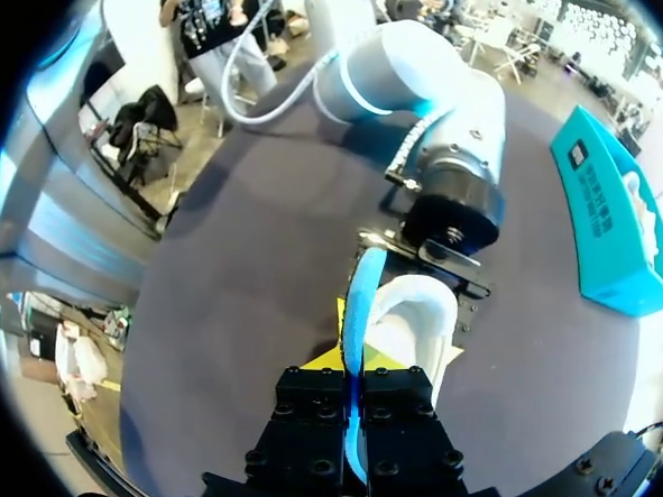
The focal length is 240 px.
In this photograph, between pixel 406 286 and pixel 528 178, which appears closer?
pixel 406 286

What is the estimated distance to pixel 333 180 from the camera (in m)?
0.303

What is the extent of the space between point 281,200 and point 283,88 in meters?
0.318

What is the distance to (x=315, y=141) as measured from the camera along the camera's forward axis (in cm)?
33.7

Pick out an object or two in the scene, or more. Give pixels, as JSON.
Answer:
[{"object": "blue insole", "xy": [362, 302]}]

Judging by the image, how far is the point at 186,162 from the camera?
1490 mm

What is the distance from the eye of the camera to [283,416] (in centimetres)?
6.4

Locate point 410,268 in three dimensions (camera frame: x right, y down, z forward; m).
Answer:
(0.071, 0.018, 0.206)

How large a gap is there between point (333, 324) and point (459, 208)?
0.163m

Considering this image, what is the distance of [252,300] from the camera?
248 millimetres

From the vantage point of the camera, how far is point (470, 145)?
0.596 feet

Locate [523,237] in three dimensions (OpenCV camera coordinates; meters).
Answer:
(0.265, -0.019, 0.250)

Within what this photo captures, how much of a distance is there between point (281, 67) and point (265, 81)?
1.197 meters

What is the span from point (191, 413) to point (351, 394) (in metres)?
0.251

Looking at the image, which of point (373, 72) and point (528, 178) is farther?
point (528, 178)

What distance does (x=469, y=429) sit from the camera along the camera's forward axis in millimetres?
167

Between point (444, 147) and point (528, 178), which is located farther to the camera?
point (528, 178)

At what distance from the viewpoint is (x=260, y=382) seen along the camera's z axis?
0.211 metres
